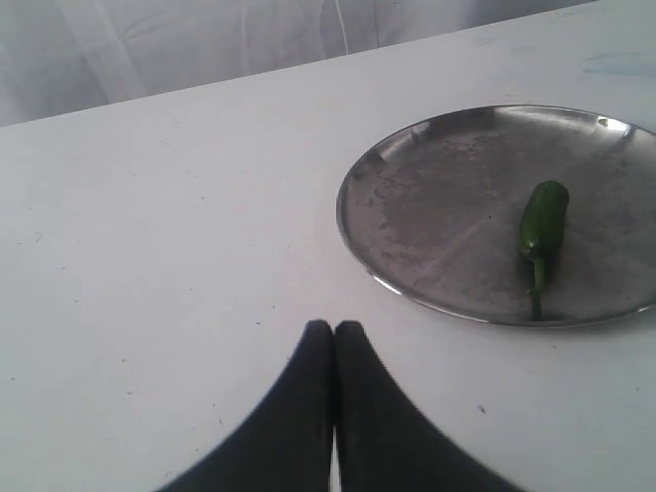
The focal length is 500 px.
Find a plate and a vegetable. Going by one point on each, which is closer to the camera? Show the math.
Plate: pixel (431, 224), depth ≈ 37.1 cm
Vegetable: pixel (542, 224), depth ≈ 31.7 cm
Compare the depths: 31.7 < 37.1
Closer to the camera: vegetable
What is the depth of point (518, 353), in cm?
27.7
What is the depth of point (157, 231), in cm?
42.8
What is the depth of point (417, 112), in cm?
53.8
